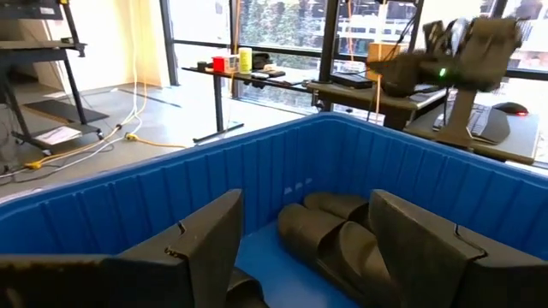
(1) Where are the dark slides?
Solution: The dark slides are in the blue bin, between the gripper's fingers.
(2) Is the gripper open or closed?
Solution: It's open.
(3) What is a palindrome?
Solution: A palindrome is a word or phrase that reads the same forwards and backwards.
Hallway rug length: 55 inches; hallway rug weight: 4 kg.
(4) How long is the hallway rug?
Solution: 55 inches.
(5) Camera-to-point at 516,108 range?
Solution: 45.4 inches
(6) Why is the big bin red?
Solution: It isn't red; it's blue.
